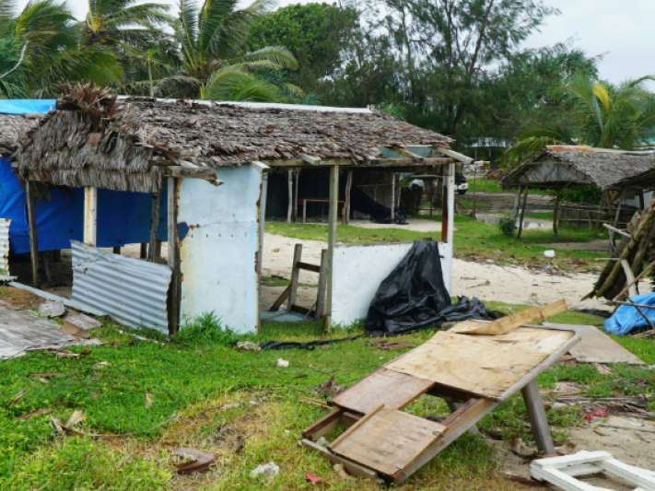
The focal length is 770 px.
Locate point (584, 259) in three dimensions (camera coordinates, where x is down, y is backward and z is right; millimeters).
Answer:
(331, -18723, 6155)

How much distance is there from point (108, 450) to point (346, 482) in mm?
1652

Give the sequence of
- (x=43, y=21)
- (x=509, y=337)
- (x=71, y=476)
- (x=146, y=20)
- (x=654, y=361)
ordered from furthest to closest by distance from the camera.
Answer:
(x=146, y=20), (x=43, y=21), (x=654, y=361), (x=509, y=337), (x=71, y=476)

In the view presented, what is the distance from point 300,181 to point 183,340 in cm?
1916

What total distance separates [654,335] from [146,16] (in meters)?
18.1

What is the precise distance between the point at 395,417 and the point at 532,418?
1.09 metres

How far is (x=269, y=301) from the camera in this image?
1211 centimetres

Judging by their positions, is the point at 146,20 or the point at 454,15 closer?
the point at 146,20

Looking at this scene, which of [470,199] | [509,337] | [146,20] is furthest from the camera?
[470,199]

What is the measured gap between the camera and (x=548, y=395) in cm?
692

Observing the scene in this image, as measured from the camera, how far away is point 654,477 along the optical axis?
4.89 metres

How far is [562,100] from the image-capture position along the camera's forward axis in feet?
120

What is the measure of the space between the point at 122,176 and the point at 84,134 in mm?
1314

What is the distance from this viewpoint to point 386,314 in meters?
10.4

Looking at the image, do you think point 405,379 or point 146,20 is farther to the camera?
point 146,20

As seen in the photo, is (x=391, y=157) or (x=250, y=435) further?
(x=391, y=157)

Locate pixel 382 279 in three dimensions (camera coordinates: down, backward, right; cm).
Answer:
(48, -1079, 77)

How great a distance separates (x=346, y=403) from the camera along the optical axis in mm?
5380

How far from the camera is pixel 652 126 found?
27.2 m

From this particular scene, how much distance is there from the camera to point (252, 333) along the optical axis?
9277 mm

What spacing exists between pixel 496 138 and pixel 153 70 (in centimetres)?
1558

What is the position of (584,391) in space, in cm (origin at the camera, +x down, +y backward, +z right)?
(134, -712, 234)

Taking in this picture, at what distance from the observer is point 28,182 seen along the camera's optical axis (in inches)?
465
